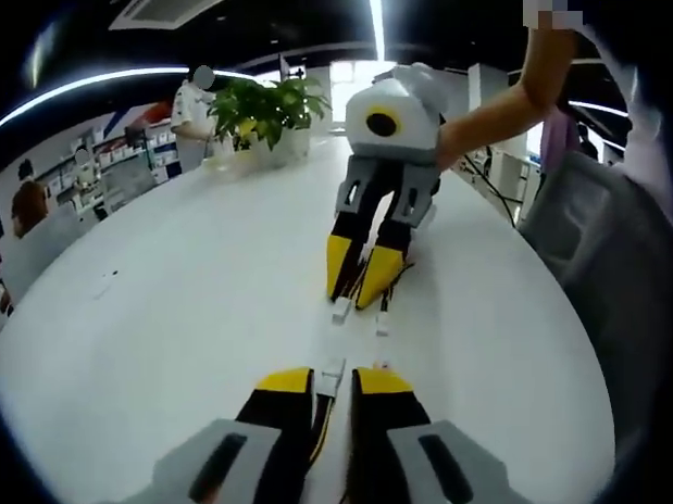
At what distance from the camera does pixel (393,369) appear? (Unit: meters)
Maybe 0.127 m.
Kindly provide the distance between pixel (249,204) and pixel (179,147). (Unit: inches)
Roughly 49.3 in.
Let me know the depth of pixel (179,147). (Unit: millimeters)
Its depth is about 1103 mm.
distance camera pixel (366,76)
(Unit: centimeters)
433.0 cm.
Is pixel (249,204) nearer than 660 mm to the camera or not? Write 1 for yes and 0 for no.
1
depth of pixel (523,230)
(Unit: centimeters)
Estimated at 27.7 cm.
